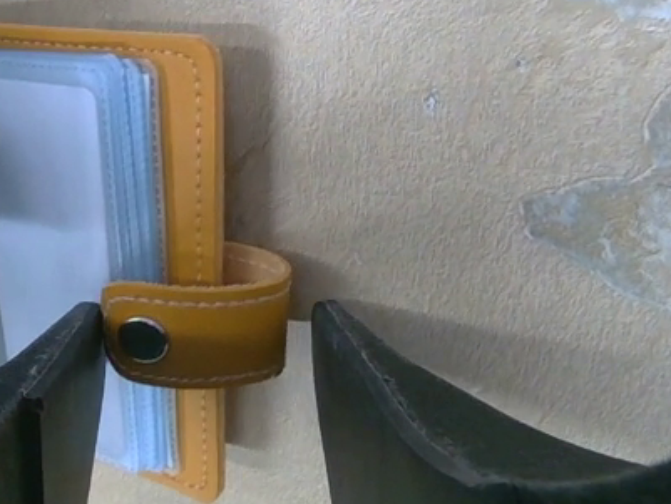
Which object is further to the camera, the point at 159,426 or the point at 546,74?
the point at 159,426

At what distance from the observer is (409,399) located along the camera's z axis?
0.095 metres

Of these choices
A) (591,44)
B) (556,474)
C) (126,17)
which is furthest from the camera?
(126,17)

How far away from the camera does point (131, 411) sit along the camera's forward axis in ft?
0.508

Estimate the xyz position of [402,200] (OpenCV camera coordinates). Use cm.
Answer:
(1.2, -1.0, 13.9)

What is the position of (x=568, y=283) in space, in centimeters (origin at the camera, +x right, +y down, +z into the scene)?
(4.0, 0.6, 13.6)

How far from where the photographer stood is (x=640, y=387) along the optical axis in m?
0.140

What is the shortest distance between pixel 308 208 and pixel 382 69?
3.1 cm

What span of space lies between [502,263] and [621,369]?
1.10 inches

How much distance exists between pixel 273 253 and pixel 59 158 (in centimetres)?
4.7

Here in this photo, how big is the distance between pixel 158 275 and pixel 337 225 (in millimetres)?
37

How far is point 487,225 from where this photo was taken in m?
0.136

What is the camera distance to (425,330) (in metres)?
0.148

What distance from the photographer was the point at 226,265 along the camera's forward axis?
5.74 inches

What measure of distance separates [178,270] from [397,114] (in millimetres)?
51

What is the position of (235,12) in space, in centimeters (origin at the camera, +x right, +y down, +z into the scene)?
(-1.9, -4.5, 13.5)

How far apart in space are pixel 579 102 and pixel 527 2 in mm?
18

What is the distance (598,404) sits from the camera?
14.3cm

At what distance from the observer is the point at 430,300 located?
14.5cm

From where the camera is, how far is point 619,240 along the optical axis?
0.131 metres

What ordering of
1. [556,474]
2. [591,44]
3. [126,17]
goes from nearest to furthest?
[556,474] < [591,44] < [126,17]

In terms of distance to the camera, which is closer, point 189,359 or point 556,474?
point 556,474

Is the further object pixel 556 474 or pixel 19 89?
pixel 19 89
